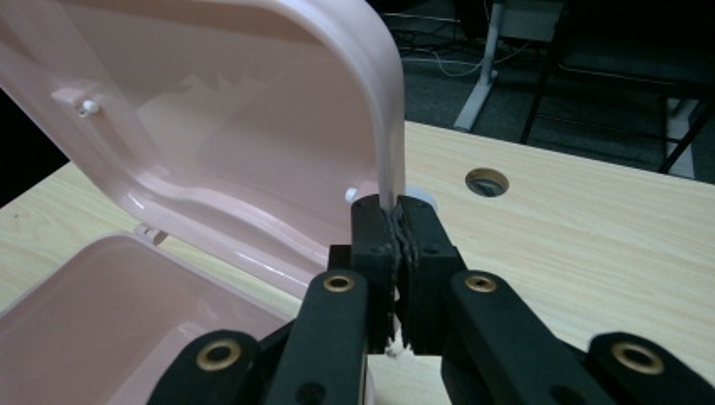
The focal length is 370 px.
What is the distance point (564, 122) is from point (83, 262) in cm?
164.4

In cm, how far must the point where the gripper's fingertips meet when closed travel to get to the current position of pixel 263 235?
11.2

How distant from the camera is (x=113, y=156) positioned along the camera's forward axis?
0.23 meters

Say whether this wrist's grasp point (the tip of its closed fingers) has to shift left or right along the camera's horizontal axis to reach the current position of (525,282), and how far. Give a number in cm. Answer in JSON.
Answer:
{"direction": "right", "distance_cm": 14.7}

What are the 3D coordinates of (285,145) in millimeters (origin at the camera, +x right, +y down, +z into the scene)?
(-32, -25, 166)

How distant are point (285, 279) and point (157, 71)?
12.4 cm

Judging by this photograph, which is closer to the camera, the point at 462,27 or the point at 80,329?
the point at 80,329

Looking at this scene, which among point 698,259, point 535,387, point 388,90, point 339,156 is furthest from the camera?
point 698,259

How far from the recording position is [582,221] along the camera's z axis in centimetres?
38.0

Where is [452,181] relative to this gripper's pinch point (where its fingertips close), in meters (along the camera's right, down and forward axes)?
(0.105, -0.031, 0.322)

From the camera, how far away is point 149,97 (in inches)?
7.43

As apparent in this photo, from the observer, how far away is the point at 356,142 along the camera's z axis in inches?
5.22

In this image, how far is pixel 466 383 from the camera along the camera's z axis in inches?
2.66

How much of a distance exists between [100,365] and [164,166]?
0.568 ft

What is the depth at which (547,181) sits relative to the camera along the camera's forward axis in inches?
16.68

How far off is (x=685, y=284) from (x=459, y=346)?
37.6 centimetres

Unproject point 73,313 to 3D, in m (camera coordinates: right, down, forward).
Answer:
(-0.192, 0.075, 0.246)

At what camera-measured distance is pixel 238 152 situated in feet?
0.61

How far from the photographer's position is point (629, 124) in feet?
4.69

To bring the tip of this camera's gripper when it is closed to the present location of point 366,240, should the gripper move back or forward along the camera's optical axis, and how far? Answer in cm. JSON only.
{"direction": "back", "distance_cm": 2.9}

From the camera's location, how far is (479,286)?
7.1 centimetres

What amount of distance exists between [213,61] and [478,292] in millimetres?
138

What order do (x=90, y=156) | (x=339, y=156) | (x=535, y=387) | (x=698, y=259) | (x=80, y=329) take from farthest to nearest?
1. (x=698, y=259)
2. (x=80, y=329)
3. (x=90, y=156)
4. (x=339, y=156)
5. (x=535, y=387)

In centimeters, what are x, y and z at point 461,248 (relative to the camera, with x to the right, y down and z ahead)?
(10.5, 4.7, 36.9)

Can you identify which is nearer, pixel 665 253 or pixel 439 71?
pixel 665 253

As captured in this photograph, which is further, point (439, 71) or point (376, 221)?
point (439, 71)

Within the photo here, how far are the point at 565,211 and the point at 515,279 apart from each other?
0.360 feet
